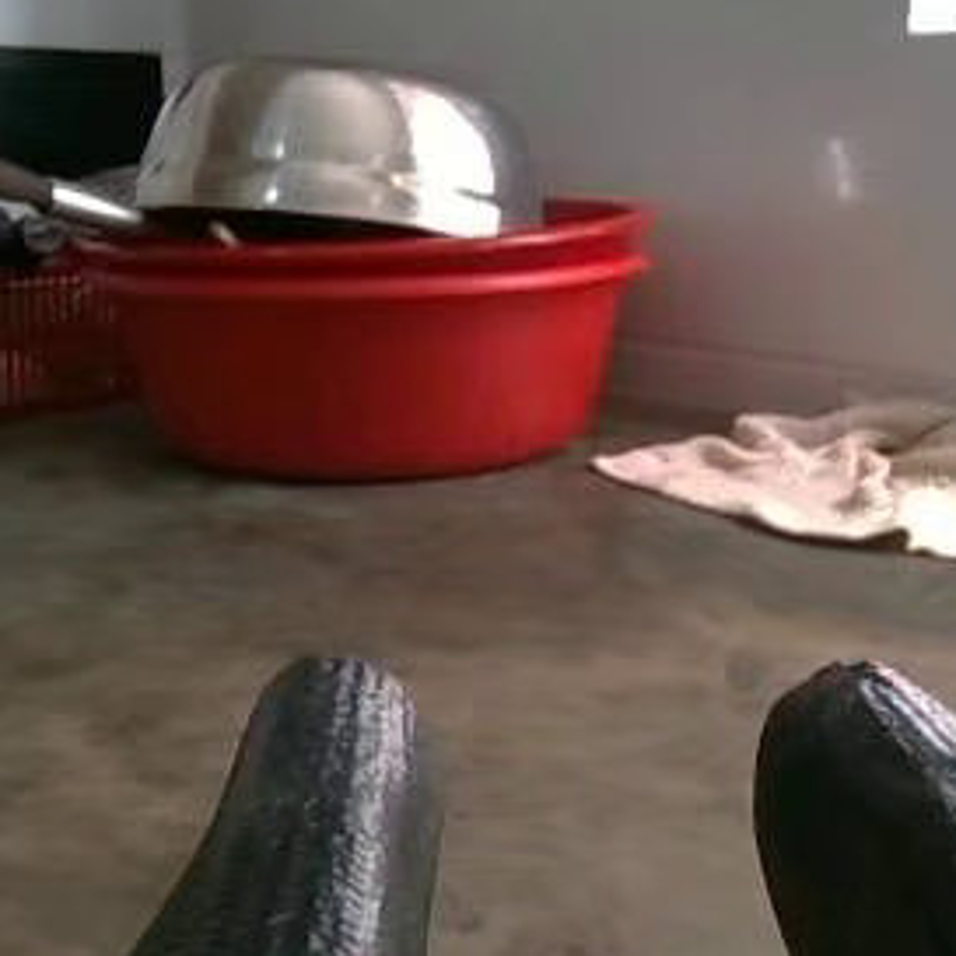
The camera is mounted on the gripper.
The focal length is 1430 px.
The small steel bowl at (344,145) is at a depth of 62 cm.
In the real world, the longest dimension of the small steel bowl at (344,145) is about 17 cm.
